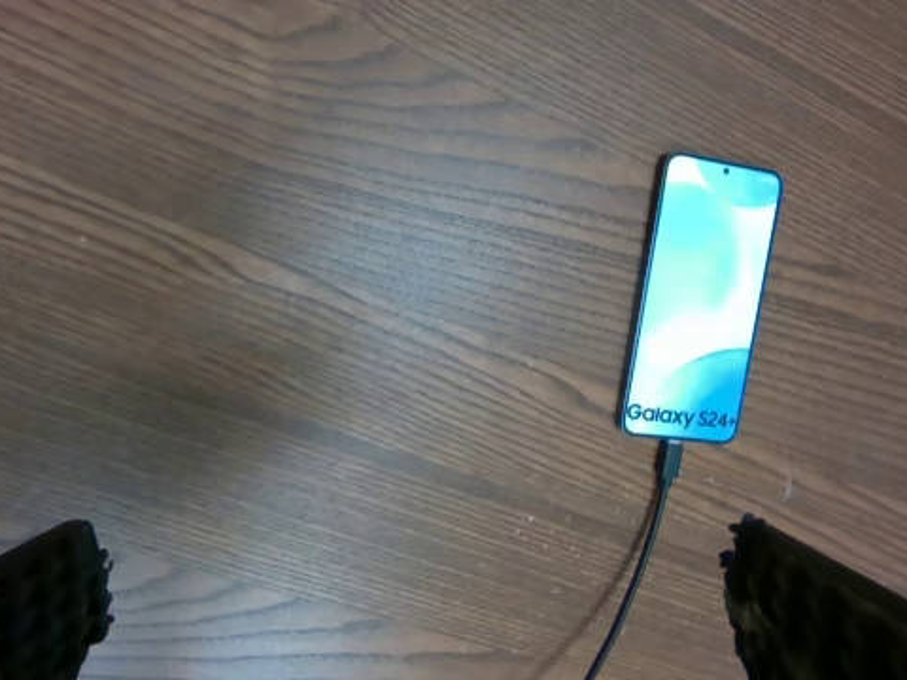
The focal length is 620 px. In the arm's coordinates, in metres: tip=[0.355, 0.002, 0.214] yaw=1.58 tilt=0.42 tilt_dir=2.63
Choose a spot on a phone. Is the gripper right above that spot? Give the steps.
Phone: pixel (720, 195)
Where the gripper would land: (303, 366)
Offset right in the picture ≈ 0.228 m
Offset up in the picture ≈ 0.092 m
Picture right, in the arm's axes = (cos(yaw), sin(yaw)) = (cos(1.58), sin(1.58)) = (-0.009, 1.000)
Picture up, in the arm's axes = (-sin(yaw), cos(yaw)) = (-1.000, -0.009)
Move = offset right * picture right + offset up * picture up = 0.228 * (-0.009, 1.000) + 0.092 * (-1.000, -0.009) = (-0.094, 0.227) m
New position = tip + move = (0.355, 0.002) + (-0.094, 0.227) = (0.261, 0.229) m
Distance to move = sqrt((-0.094)^2 + 0.227^2) = 0.246 m
Lined up (within 0.02 m)? 0.246 >= 0.02, so no
